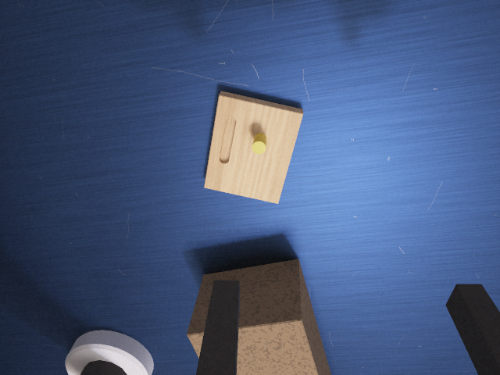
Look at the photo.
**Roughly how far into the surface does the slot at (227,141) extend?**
4 millimeters.

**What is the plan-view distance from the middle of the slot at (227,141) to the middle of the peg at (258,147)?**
23 millimeters.

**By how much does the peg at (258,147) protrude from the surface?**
16 millimeters.

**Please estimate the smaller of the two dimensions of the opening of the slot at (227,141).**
7 millimeters.

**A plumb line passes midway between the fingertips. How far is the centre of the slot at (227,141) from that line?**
64 millimeters.

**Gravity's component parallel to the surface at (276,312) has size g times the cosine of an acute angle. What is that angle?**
0 deg.

